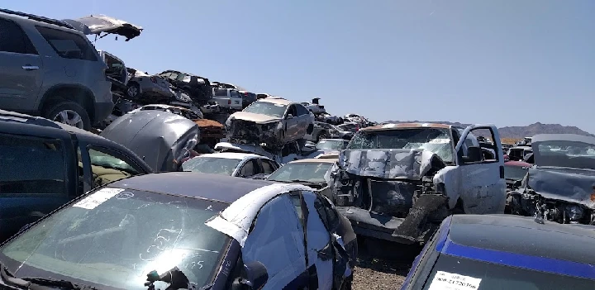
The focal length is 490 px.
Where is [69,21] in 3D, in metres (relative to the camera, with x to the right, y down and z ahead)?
(-5.86, -3.19, 12.70)

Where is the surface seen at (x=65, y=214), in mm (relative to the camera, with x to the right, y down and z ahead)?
(-1597, 478, 3400)

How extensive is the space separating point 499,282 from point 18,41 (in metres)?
6.90

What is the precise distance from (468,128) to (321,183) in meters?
2.82

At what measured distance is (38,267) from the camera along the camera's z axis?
2.89 metres

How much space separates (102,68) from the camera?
809 cm

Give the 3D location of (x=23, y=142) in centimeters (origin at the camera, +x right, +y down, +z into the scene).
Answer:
(-221, -2, 399)

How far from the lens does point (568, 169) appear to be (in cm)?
963

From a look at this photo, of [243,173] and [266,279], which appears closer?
[266,279]

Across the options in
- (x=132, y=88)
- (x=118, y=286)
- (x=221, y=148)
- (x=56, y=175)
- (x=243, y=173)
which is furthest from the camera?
(x=132, y=88)

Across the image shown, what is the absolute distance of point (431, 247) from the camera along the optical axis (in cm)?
319

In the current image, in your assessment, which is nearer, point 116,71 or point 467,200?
point 467,200

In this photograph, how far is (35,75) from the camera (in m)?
6.97

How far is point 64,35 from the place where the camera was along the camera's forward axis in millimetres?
7492

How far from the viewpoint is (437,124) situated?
8266 mm

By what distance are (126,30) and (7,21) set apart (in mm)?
8684

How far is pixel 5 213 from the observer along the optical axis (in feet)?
12.0

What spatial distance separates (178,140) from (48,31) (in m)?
2.58

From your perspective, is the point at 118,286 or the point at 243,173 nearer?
the point at 118,286

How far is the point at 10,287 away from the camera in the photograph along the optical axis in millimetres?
2637

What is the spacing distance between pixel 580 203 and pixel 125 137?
7.88 metres

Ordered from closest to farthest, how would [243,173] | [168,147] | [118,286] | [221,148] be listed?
[118,286] → [168,147] → [243,173] → [221,148]

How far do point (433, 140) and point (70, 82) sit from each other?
18.7 feet
